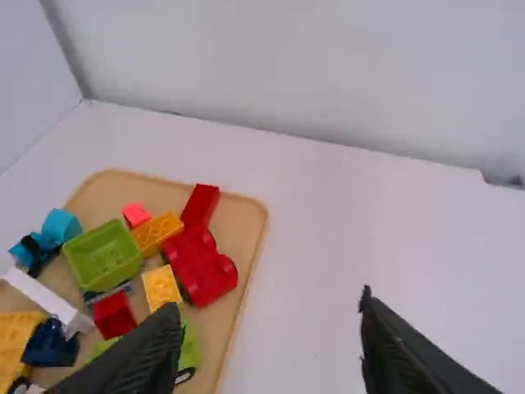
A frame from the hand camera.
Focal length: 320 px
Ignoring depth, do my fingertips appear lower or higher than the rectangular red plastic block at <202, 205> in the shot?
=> lower
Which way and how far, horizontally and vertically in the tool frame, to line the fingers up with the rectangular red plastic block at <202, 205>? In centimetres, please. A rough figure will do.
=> 9 left, 12 down
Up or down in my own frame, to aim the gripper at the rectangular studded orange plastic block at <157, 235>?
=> down
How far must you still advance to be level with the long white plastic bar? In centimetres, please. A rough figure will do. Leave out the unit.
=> 17
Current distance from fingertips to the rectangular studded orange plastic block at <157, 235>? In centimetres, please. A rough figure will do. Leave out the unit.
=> 32
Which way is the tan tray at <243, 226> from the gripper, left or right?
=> left
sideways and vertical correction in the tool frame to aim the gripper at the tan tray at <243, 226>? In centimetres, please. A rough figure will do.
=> 4 left, 14 down
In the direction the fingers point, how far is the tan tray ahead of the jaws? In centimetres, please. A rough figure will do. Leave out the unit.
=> 30
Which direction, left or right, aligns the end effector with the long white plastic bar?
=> left
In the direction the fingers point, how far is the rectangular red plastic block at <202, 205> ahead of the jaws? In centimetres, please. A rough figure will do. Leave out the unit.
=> 30
